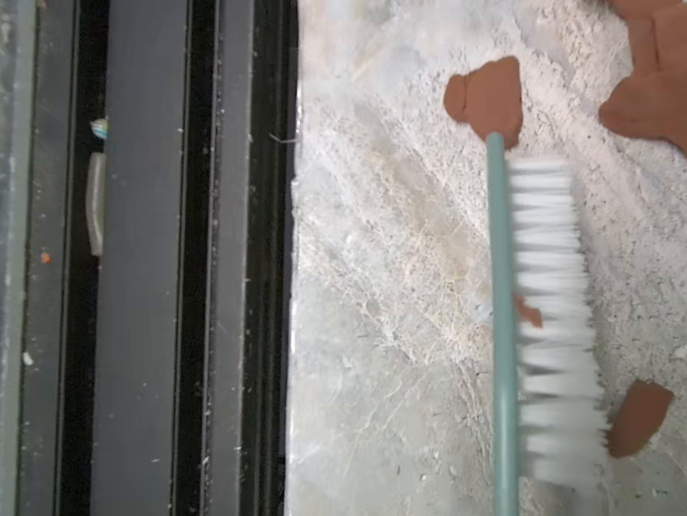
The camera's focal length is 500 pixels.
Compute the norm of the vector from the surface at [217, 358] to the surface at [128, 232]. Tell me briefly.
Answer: The straight-line distance between the surface at [217, 358] and the surface at [128, 232] is 41 millimeters.
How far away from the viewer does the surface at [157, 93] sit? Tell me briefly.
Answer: From where the picture was taken, the surface at [157, 93] is about 158 millimeters away.
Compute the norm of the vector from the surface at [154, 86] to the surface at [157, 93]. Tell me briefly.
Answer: Going straight from the surface at [154, 86] to the surface at [157, 93] covers 2 millimeters.
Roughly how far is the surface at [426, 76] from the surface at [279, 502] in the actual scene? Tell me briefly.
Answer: The surface at [279, 502] lies at a distance from the surface at [426, 76] of about 127 millimeters.
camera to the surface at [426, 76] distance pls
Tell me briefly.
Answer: The camera is separated from the surface at [426, 76] by 144 millimeters.
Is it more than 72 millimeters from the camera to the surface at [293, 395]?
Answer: Yes.
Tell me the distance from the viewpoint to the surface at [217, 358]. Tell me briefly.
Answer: The depth of the surface at [217, 358] is 163 millimeters.
